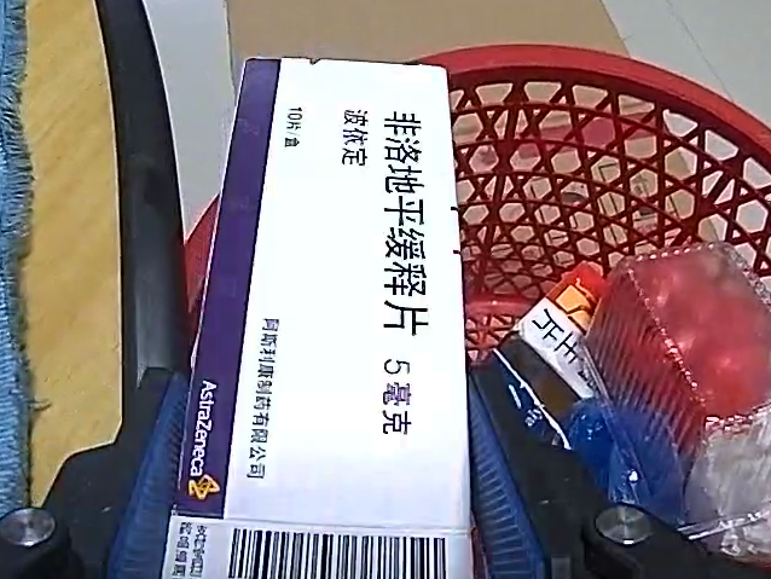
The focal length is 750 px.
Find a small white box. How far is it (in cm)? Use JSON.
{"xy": [318, 531], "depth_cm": 10.1}
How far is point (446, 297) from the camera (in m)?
0.126
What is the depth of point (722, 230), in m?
0.258
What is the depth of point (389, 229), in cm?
13.5
